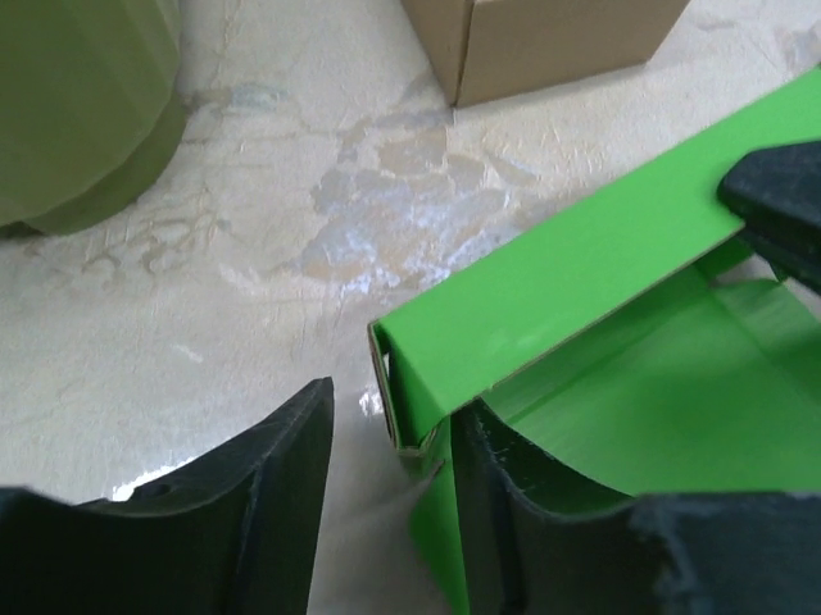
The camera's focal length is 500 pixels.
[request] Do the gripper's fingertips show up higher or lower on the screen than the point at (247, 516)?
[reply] higher
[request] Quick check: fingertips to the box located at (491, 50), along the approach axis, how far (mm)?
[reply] roughly 106 millimetres
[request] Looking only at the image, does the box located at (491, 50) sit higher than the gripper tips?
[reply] yes
